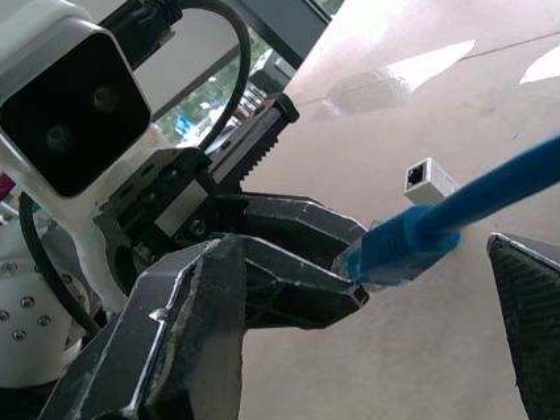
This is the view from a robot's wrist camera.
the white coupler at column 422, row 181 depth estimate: 28 cm.
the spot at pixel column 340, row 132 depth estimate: 47 cm.
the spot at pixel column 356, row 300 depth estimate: 12 cm.
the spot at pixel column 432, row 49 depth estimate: 42 cm.
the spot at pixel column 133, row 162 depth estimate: 19 cm.
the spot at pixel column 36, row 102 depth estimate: 15 cm.
